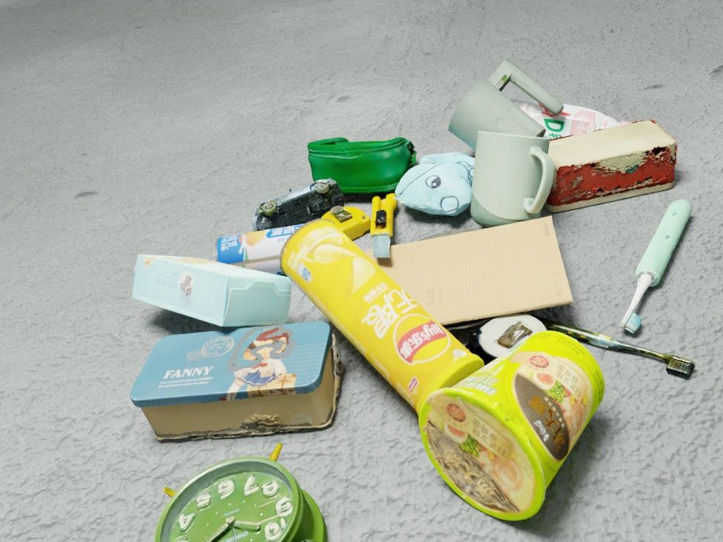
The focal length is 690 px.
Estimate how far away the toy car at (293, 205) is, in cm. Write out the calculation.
Edges: (253, 225), (341, 189)
True span ~ 11.9 cm
Span in pixels = sqrt((341 - 253)**2 + (225 - 189)**2) = 95 px
Depth = focal length * true span / span in pixels = 690 * 11.9 / 95 = 86.4 cm
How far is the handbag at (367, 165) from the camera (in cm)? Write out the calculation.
Edges: (308, 159), (415, 159)
True span ~ 14.5 cm
Span in pixels = 415 - 308 = 107 px
Depth = focal length * true span / span in pixels = 690 * 14.5 / 107 = 93.5 cm
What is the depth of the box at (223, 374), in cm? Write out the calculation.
Edges: (129, 393), (343, 373)
True span ~ 19.4 cm
Span in pixels = sqrt((343 - 129)**2 + (393 - 373)**2) = 215 px
Depth = focal length * true span / span in pixels = 690 * 19.4 / 215 = 62.3 cm
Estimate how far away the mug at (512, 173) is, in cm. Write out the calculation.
Edges: (510, 133), (510, 223)
True span ~ 10.2 cm
Span in pixels = 223 - 133 = 90 px
Depth = focal length * true span / span in pixels = 690 * 10.2 / 90 = 78.2 cm
